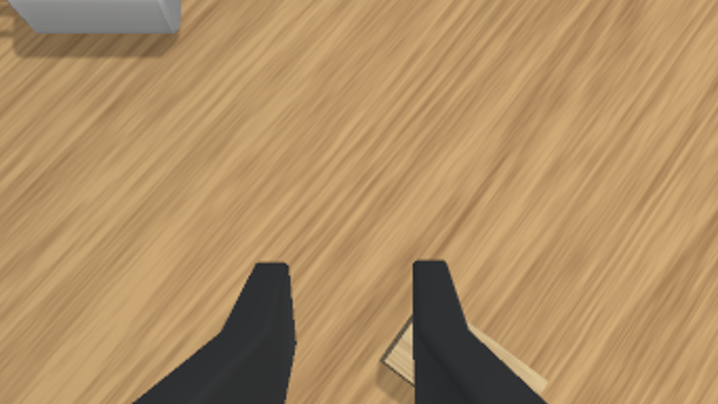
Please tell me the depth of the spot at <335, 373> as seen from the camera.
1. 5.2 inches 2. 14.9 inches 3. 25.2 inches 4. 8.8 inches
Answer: 4
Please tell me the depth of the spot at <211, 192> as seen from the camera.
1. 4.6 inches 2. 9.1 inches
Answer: 2
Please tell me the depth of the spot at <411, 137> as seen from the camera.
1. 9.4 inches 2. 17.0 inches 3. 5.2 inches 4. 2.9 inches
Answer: 1
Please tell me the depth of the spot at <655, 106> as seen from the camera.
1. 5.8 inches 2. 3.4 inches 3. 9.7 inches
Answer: 3
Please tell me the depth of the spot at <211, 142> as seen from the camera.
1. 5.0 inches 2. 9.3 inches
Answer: 2
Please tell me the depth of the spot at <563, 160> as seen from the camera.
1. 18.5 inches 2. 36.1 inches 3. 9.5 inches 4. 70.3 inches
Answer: 3
